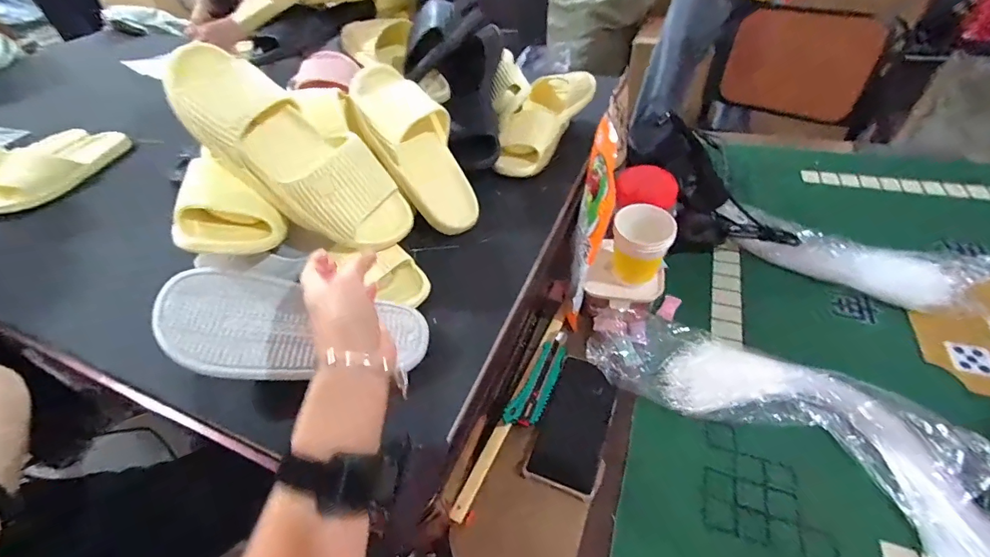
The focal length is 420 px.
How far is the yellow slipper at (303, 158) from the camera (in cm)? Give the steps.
Opposite edges: (170, 53), (400, 239)
Physical size across the view ≈ 33.8 cm
Apparent size = √((400 - 170)² + (239 - 53)²) = 296 px
Distance = focal length × physical size / apparent size = 420 × 33.8 / 296 = 48.0 cm
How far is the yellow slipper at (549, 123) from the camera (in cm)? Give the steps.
Opposite edges: (578, 71), (506, 176)
Physical size across the view ≈ 22.4 cm
Apparent size = √((578 - 506)² + (176 - 71)²) = 127 px
Distance = focal length × physical size / apparent size = 420 × 22.4 / 127 = 74.1 cm
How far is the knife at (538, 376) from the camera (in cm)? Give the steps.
Opposite edges: (561, 340), (510, 425)
Physical size across the view ≈ 12.8 cm
Apparent size = √((561 - 510)² + (425 - 340)²) = 99 px
Distance = focal length × physical size / apparent size = 420 × 12.8 / 99 = 54.3 cm
